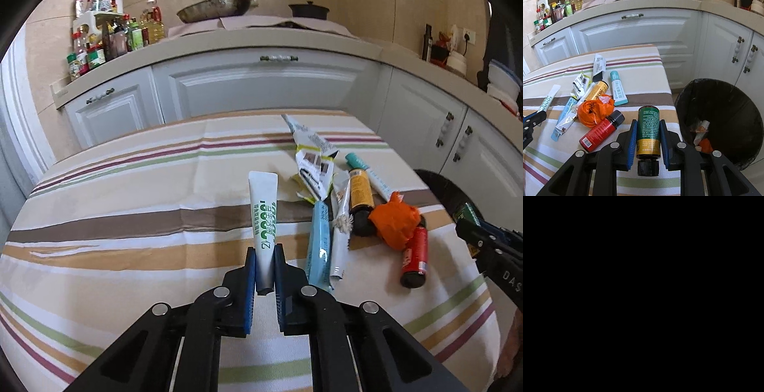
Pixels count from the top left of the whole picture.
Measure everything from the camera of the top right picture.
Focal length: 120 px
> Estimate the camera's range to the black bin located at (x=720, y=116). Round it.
About 13 inches.
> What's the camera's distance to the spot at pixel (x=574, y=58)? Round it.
Approximately 14 inches.
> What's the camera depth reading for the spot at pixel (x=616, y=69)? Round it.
Around 10 inches.
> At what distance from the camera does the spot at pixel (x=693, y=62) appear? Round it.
Looks like 29 inches.
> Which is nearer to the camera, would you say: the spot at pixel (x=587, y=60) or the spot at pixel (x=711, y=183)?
The nearer one is the spot at pixel (x=711, y=183).
